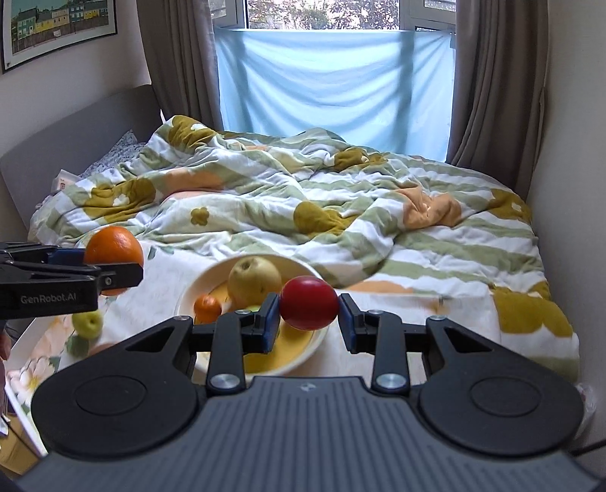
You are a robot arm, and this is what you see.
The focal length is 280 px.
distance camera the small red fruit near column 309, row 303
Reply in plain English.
About 5.1 inches from the camera.
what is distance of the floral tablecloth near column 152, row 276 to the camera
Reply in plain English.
Its depth is about 16.5 inches.
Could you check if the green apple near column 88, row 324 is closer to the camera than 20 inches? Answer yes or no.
yes
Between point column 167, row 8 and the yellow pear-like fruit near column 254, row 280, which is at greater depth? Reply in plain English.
Probably point column 167, row 8.
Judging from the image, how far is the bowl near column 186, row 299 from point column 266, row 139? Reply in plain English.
Approximately 45.3 inches.
